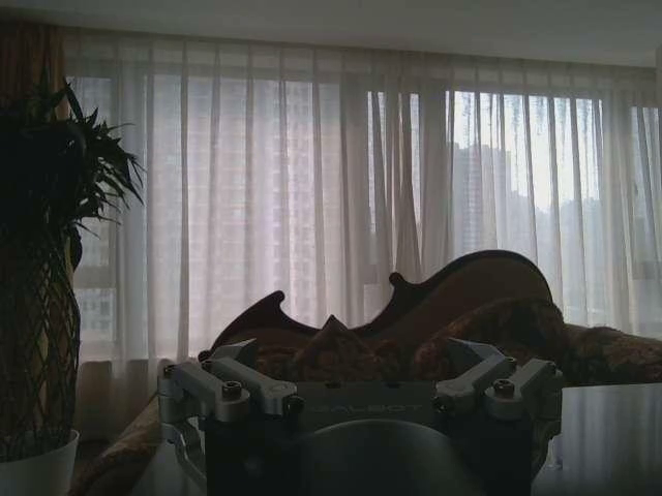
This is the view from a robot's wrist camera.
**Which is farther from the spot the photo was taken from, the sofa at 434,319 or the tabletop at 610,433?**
The sofa is deeper.

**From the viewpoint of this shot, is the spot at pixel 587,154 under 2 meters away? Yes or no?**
No.

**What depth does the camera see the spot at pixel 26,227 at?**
1.51 meters.

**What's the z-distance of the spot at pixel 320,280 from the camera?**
I'd say 2.43 meters.

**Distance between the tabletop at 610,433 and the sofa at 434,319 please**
That's roughly 1.35 meters.

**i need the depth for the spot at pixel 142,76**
Around 2.33 meters.

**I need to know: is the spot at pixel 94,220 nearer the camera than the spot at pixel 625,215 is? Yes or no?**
Yes.

